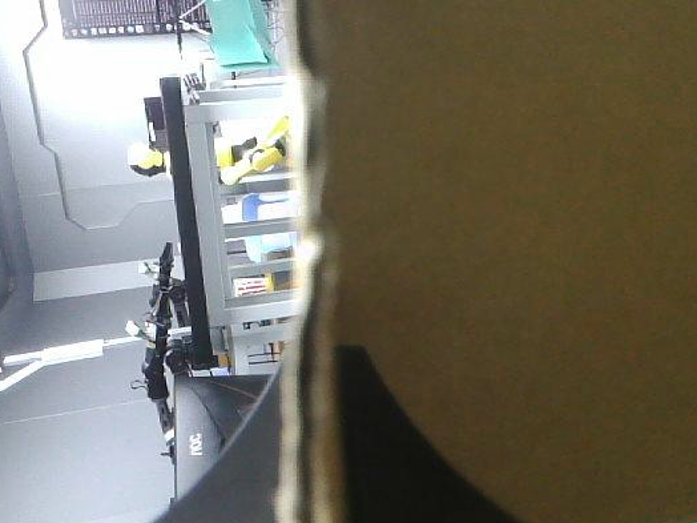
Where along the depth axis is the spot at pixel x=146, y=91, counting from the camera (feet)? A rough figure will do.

17 ft

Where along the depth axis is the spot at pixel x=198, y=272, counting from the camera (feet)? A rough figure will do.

7 ft

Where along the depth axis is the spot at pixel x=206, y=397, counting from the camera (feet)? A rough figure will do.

7 ft

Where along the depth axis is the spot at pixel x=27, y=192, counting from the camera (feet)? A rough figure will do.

17 ft

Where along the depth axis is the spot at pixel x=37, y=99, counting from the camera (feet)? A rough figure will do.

16 ft

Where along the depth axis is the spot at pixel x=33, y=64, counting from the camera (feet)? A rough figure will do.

16 ft

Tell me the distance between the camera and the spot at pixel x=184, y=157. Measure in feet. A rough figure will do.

6 ft

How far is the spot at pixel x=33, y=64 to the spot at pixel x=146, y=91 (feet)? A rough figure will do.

3 ft

